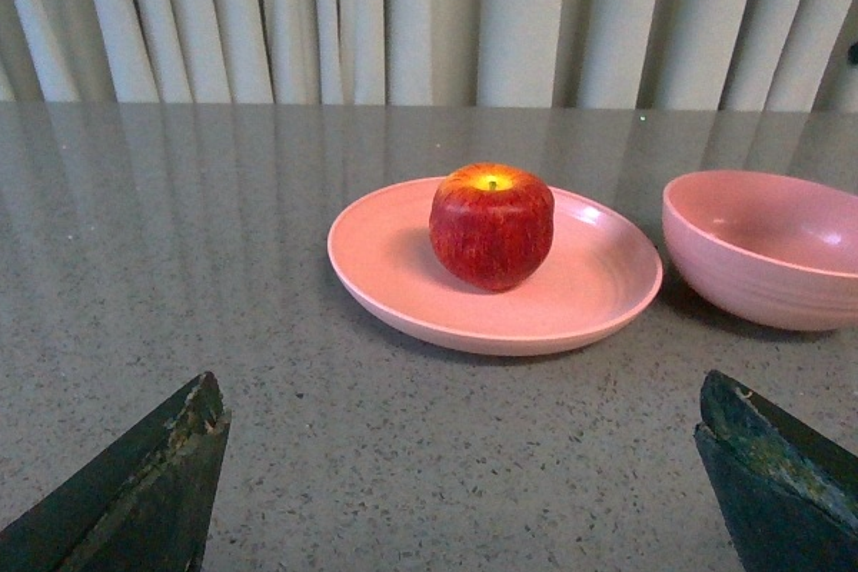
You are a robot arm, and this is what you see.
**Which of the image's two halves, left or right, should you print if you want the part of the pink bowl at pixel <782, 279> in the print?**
right

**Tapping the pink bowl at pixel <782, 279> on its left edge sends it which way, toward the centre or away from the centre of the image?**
away from the centre

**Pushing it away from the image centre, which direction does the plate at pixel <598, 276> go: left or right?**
right

